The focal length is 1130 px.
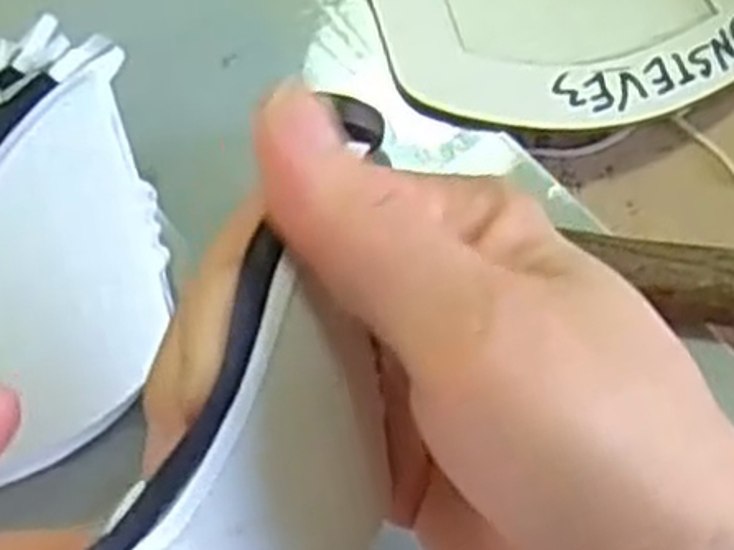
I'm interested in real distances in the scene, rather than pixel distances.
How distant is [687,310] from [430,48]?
0.338 ft

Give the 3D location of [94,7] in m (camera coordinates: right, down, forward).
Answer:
(-0.079, -0.078, 0.331)

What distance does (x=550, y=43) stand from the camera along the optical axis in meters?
0.323

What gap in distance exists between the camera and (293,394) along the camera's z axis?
0.195 meters

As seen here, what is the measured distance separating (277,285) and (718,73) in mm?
186

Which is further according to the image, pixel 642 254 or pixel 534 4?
pixel 534 4

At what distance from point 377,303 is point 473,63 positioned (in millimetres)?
154

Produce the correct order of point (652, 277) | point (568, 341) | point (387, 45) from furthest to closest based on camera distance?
point (387, 45) > point (652, 277) > point (568, 341)

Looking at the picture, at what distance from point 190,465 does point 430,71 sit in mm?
165

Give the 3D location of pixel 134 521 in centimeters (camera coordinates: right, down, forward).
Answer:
(-3.6, 3.8, 18.1)

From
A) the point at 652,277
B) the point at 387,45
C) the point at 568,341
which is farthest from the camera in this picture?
the point at 387,45

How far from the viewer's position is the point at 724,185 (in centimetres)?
32.7

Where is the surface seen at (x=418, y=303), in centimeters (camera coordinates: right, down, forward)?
(0.8, 0.4, 17.8)

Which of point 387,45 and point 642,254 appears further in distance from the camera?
point 387,45

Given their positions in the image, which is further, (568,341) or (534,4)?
(534,4)

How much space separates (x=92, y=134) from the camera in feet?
0.878

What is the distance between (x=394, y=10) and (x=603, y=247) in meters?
0.094

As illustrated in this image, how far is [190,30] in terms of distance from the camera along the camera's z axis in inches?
13.01

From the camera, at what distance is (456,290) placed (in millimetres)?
177

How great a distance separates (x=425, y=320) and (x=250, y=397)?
3.3 cm

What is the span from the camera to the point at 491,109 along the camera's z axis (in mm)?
313

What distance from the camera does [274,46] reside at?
0.328 m

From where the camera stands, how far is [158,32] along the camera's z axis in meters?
0.330
